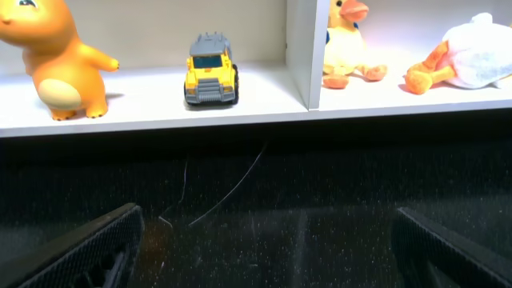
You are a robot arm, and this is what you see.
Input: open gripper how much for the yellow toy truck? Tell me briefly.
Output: Around 57 millimetres, I'd say.
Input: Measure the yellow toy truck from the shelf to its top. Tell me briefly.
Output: It's 68 millimetres tall.
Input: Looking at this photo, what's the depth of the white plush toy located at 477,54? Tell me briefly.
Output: The white plush toy located at 477,54 sits about 292 millimetres away.
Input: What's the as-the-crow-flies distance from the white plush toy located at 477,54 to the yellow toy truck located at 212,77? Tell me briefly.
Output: Roughly 301 millimetres.
